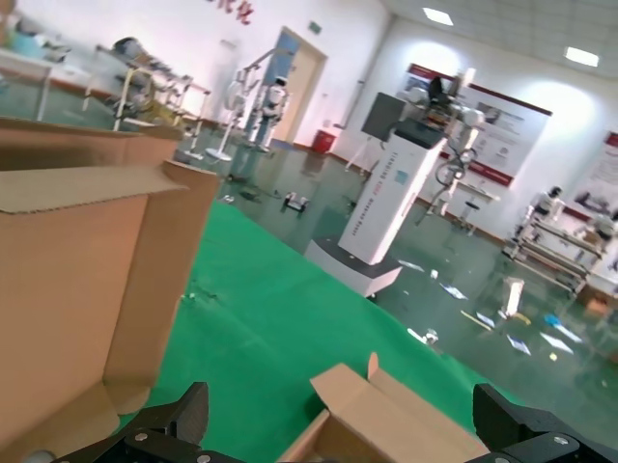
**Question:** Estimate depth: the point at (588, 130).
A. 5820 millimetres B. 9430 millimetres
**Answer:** A

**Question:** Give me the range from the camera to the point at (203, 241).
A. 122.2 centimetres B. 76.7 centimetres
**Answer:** B

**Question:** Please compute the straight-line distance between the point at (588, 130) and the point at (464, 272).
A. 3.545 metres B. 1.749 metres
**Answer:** A

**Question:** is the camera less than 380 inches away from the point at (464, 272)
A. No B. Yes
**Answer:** B

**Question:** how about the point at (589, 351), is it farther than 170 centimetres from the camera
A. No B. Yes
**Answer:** B

